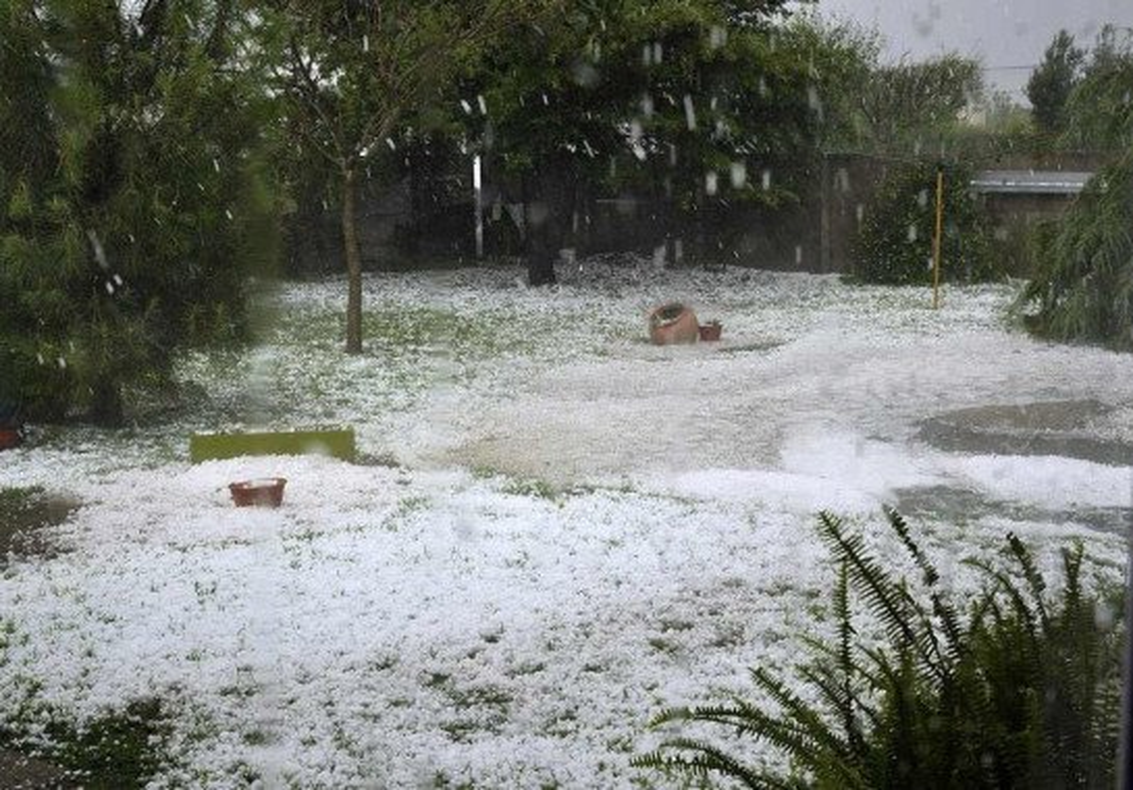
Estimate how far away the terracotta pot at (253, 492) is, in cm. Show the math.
Edges: (229, 490), (285, 490)
Actual size ≈ 28.9 cm
Size in the image = 285 - 229 = 56 px
Focal length ≈ 1180 px
Distance = focal length * actual size / size in the image = 1180 * 28.9 / 56 = 609.0 cm
